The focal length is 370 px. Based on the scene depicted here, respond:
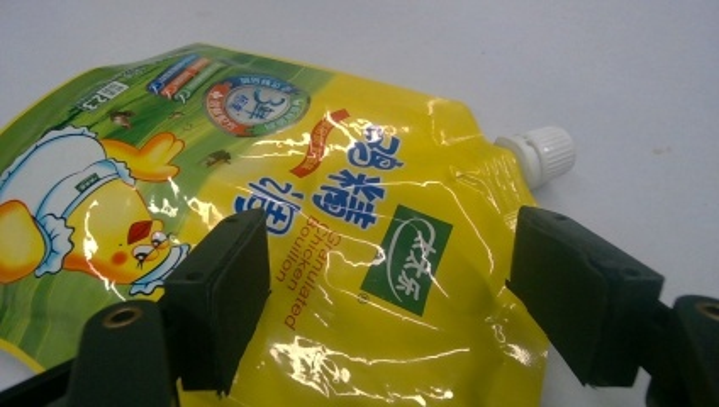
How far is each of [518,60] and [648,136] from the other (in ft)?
0.227

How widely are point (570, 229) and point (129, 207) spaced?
0.121m

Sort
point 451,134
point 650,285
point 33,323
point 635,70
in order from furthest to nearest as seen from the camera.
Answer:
point 635,70
point 451,134
point 33,323
point 650,285

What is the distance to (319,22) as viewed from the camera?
21.0 centimetres

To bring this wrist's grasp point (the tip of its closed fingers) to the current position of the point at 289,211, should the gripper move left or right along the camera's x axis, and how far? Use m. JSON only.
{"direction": "left", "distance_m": 0.031}

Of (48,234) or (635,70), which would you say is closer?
(48,234)

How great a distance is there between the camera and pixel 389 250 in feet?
0.371

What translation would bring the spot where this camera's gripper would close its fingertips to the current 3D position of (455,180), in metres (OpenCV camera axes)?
(0.024, -0.014, 0.014)

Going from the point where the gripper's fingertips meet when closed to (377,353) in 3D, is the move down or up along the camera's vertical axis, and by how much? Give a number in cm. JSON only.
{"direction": "down", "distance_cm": 3.3}

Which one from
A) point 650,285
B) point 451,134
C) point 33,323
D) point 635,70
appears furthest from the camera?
point 635,70

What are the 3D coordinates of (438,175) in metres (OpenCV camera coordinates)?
(0.027, -0.010, 0.128)

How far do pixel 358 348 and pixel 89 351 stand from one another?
0.062m

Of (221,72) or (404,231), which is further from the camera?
(221,72)

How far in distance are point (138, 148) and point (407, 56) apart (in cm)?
13.4

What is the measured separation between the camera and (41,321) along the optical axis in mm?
103

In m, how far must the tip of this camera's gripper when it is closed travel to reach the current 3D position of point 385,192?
0.015

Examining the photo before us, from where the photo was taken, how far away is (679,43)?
0.193m

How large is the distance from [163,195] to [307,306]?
0.191ft

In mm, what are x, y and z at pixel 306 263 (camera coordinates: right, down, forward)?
(-15, 18, 107)

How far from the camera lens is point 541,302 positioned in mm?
80

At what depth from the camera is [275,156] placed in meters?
0.131

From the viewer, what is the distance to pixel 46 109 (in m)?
0.140

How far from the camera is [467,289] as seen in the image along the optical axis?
0.362ft

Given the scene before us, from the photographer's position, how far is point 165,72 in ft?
0.506

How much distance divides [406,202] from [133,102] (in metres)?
0.110

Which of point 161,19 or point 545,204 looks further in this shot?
point 161,19

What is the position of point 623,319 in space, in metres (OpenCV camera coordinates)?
(0.045, 0.020, 0.062)
